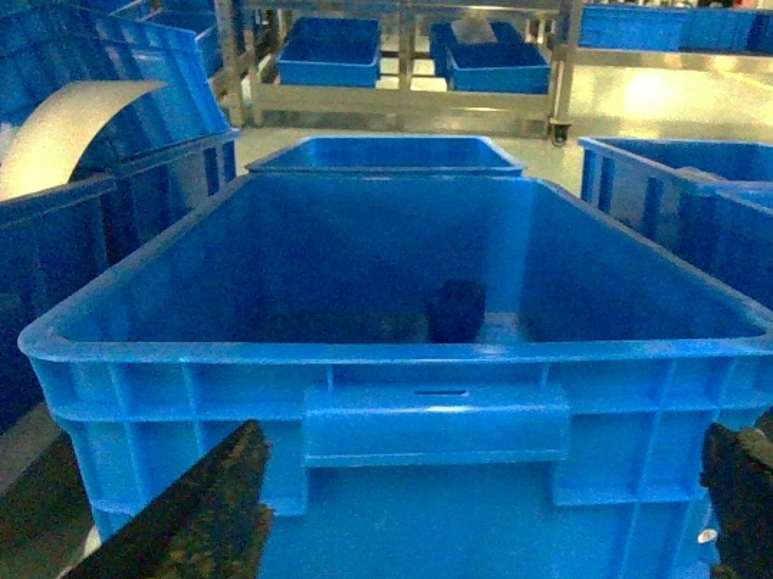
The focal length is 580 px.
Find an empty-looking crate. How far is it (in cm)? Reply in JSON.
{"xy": [513, 473], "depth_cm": 24.9}
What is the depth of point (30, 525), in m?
0.361
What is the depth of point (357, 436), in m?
0.218
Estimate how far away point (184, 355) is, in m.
0.209
